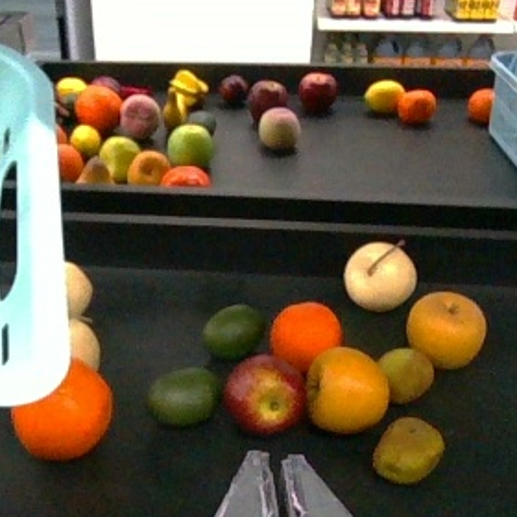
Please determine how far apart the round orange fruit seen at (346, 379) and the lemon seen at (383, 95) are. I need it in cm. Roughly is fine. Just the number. 115
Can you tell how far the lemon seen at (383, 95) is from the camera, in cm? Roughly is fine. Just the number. 168
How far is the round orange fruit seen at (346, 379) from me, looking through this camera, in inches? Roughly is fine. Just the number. 28
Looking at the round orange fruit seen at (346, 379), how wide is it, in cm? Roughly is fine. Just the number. 8
